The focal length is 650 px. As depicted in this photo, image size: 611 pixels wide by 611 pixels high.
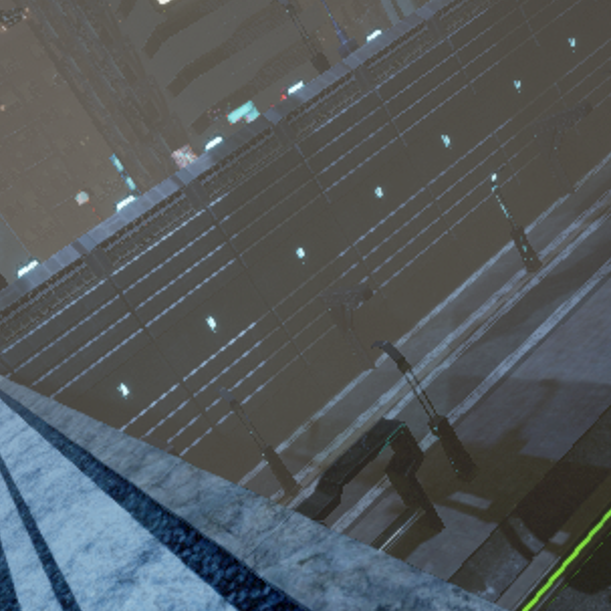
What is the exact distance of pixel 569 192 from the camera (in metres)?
43.5

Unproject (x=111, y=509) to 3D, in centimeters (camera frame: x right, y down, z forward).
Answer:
(-112, 118, 348)

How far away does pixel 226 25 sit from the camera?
45.7 metres

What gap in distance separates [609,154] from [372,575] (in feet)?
162

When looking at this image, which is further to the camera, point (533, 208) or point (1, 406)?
point (533, 208)

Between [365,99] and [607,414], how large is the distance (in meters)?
21.3

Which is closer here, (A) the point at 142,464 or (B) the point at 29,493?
(A) the point at 142,464

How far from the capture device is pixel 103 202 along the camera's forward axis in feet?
222

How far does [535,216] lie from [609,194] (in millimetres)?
4406

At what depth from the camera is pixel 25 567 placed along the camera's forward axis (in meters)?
3.30

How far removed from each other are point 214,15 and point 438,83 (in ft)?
53.6

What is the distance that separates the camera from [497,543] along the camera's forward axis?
64.9 ft

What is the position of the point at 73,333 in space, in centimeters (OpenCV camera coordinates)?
(-1051, 132, 2773)

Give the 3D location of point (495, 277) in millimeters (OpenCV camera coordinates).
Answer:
(9976, -1275, 37840)

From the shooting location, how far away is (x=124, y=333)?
2893 centimetres

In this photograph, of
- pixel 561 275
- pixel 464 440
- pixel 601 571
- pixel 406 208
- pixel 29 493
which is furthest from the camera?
pixel 406 208

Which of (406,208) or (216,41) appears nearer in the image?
(406,208)

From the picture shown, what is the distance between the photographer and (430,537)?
20.9 meters

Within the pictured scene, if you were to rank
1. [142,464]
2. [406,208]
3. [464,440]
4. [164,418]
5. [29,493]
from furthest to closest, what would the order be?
[406,208] → [164,418] → [464,440] → [29,493] → [142,464]

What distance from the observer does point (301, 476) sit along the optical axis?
28716 millimetres

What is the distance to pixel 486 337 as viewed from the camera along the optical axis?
31.7 m

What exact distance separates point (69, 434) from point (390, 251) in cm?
3245

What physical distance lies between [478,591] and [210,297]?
17986 millimetres
